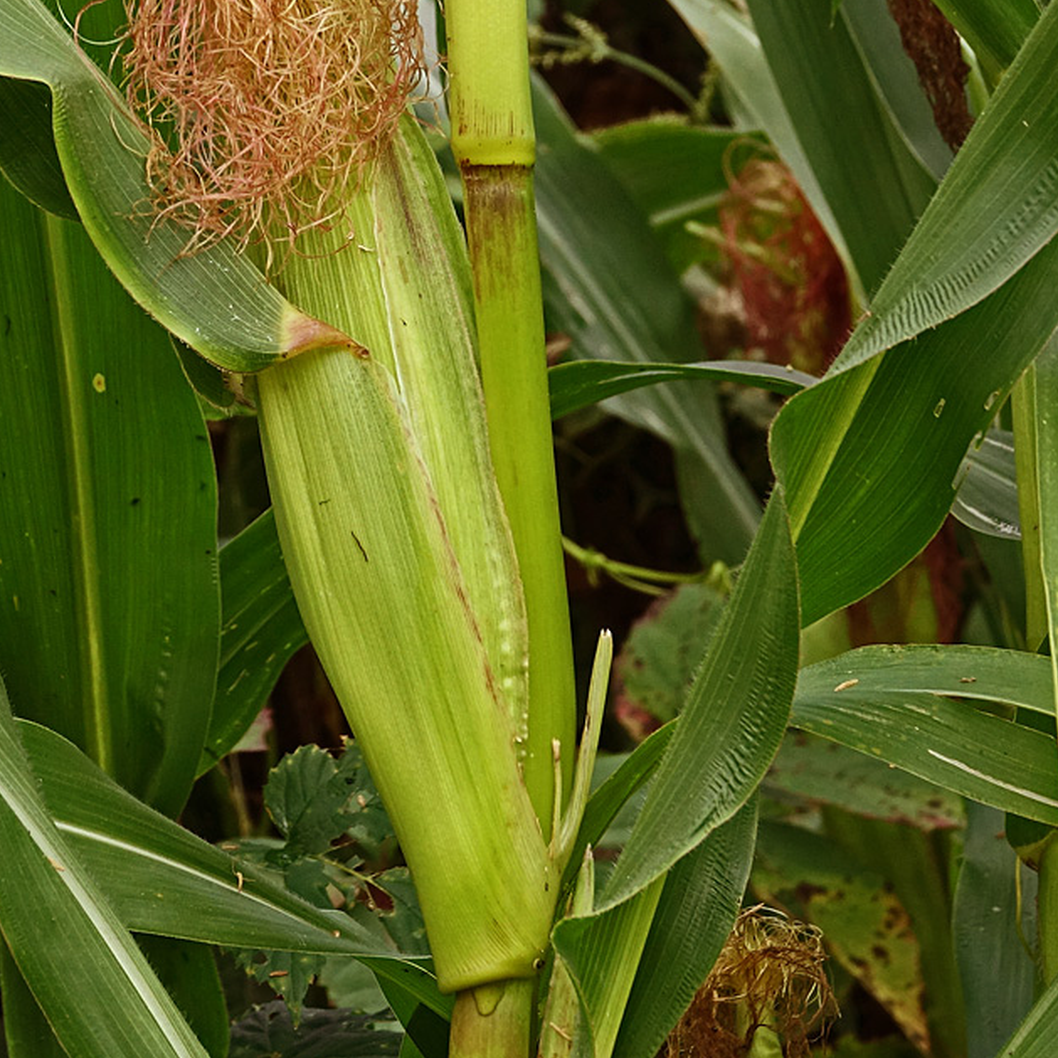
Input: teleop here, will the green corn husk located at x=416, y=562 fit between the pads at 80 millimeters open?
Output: Yes
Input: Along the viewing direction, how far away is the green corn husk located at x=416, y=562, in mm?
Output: 550
